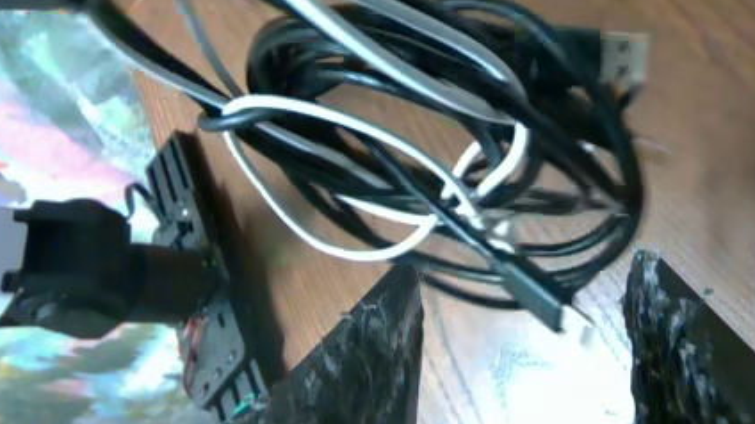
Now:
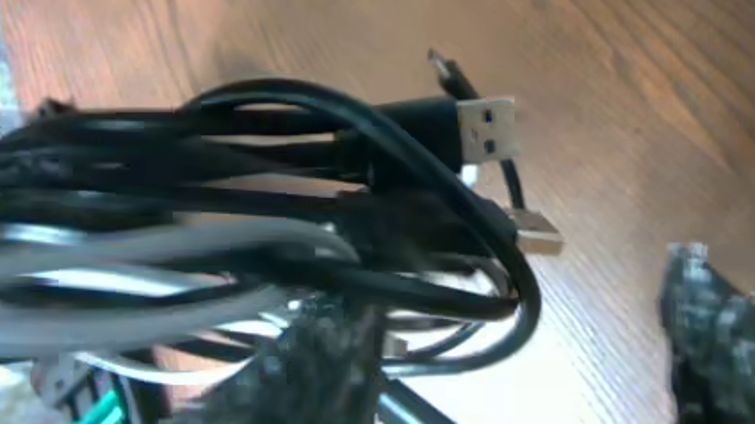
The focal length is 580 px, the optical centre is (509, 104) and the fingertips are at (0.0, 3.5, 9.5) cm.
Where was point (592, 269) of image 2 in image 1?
[698, 260]
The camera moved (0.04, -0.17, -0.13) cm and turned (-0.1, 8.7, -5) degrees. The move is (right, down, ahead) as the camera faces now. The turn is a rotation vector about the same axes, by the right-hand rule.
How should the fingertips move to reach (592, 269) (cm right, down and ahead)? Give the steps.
Same point in image 1: (698, 260)
Lens distortion: small
Without the rotation = (698, 260) rotated by (0.1, -8.7, 5) degrees = (591, 265)
Disparity in y = 265 - 269 = -4 px, too small to triangulate
Depth by eye ≈ 32.7 cm
Right of the camera = (x - centre x) × depth / focal length = (592 - 509) × 32.7 / 580 = 4.7 cm
Down from the camera = (y - centre y) × depth / focal length = (269 - 104) × 32.7 / 580 = 9.3 cm
From the fingertips = (right, down, depth) - fingertips = (4.7, 9.3, 32.7) - (0.0, 3.5, 9.5) = (4.7, 5.8, 23.2) cm
Is that point where the fingertips would close? no
